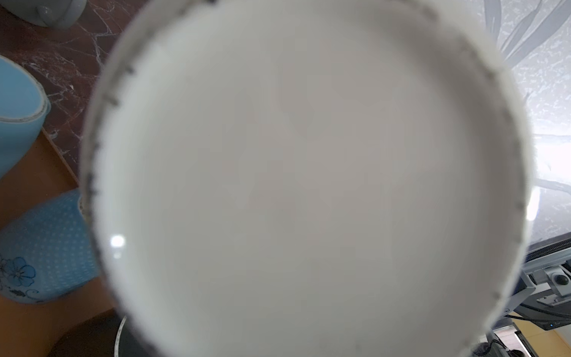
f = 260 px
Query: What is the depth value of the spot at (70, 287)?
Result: Looks like 245mm.
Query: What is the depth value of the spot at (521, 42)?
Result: Looks like 533mm.
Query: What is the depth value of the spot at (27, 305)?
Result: Looks like 249mm.
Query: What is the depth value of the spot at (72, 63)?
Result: Looks like 386mm.
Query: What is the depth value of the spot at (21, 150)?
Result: Looks like 226mm.
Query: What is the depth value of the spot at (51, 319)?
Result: Looks like 258mm.
